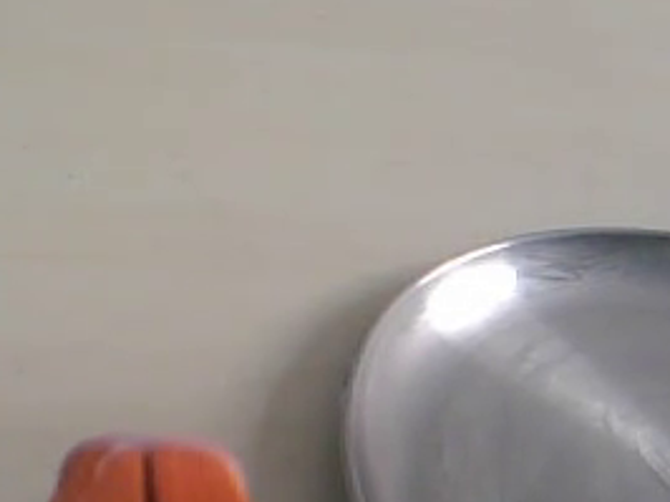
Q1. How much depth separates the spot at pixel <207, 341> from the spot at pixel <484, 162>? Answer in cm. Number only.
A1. 12.0

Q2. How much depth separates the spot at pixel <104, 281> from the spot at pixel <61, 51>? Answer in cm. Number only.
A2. 12.2

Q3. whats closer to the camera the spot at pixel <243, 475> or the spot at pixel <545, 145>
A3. spot at pixel <243, 475>

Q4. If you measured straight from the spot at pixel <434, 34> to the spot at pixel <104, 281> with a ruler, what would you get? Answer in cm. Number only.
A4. 26.1

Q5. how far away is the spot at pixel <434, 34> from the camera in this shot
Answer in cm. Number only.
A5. 61.7

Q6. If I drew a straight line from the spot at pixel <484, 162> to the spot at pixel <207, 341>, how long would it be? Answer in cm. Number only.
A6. 17.1

